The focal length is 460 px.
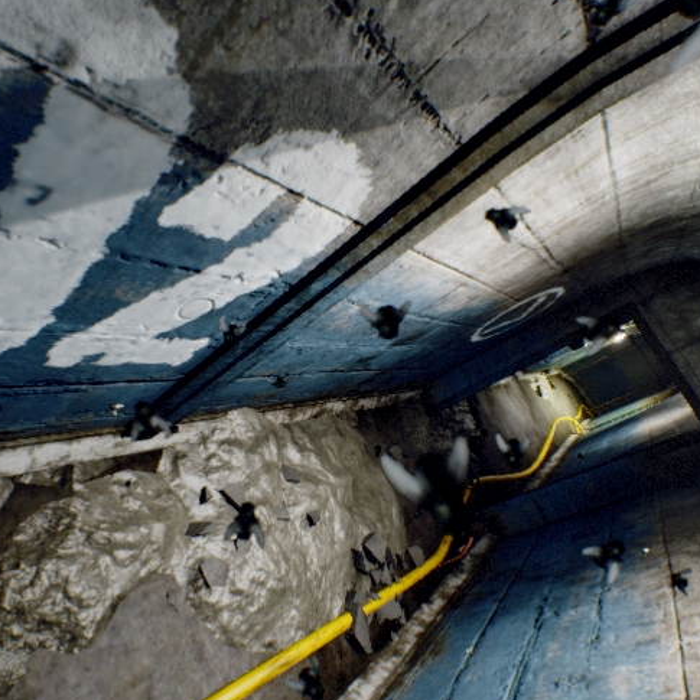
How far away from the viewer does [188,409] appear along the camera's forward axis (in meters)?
2.03

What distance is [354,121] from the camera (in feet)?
3.29

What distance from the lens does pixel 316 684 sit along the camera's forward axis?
16.6 inches

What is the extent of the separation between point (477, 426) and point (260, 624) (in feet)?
12.9

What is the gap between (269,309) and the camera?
62.9 inches

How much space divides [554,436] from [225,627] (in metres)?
9.08

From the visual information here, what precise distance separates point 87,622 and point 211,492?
0.76 meters

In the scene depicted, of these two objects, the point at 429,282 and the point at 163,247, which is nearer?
the point at 163,247

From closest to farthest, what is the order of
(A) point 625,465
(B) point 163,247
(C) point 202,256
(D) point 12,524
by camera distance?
(B) point 163,247
(C) point 202,256
(D) point 12,524
(A) point 625,465

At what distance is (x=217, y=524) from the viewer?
2.23 metres

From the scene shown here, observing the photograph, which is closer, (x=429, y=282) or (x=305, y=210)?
(x=305, y=210)

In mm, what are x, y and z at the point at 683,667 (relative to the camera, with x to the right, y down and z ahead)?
(1167, 1119, 1639)

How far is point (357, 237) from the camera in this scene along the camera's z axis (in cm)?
142

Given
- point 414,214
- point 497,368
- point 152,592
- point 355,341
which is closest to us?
point 414,214

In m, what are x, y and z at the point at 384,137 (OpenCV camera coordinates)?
(0.08, -0.48, 1.09)

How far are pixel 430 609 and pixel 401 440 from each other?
5.06ft

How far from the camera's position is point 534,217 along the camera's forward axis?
198 centimetres

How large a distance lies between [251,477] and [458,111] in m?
2.08

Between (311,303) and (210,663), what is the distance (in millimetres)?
1648

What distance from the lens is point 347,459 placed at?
134 inches

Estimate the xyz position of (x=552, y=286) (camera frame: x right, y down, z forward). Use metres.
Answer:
(1.39, -0.43, 3.32)

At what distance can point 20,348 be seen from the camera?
3.82 feet

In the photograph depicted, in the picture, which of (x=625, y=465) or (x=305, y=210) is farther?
(x=625, y=465)
